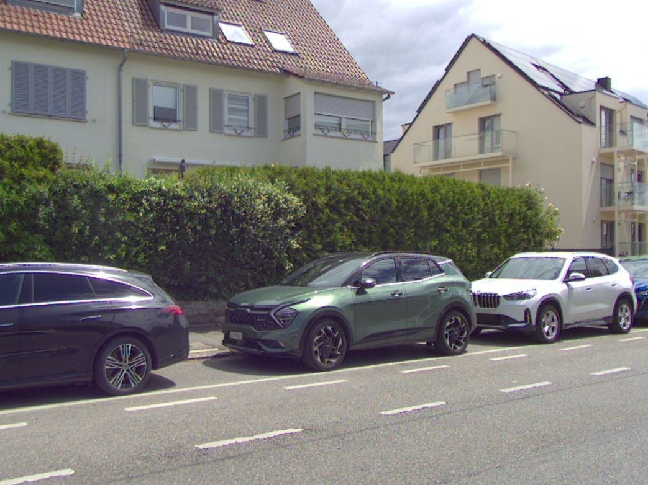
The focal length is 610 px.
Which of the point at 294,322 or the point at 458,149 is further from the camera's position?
the point at 458,149

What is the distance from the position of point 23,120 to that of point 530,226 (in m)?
15.3

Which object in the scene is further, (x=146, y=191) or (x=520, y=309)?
(x=520, y=309)

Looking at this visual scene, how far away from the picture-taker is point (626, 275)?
14160mm

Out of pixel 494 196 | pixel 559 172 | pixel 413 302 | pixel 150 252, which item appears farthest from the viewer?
pixel 559 172

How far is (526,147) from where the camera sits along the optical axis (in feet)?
108

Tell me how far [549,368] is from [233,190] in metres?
6.10

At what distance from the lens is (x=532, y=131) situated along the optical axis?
32.8 metres

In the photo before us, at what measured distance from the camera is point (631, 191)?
3403 centimetres

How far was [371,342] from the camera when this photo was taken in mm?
9432

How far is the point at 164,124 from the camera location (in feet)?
65.5

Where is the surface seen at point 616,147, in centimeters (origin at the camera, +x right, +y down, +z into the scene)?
(1401, -444, 3261)

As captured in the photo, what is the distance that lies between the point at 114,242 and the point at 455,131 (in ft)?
92.4

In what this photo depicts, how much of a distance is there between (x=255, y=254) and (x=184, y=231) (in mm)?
1791

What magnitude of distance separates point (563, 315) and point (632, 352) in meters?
2.18

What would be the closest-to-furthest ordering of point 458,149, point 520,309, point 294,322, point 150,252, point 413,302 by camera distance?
point 294,322 < point 413,302 < point 150,252 < point 520,309 < point 458,149

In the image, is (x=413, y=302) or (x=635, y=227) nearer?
(x=413, y=302)

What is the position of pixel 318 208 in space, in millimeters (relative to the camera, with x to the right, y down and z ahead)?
(-159, -738, 13753)

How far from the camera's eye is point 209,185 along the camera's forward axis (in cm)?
1150

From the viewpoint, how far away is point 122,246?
10397mm

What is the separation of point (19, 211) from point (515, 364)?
309 inches

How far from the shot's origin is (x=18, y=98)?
55.9ft

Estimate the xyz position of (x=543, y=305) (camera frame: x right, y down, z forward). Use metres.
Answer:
(3.97, 1.12, 12.08)
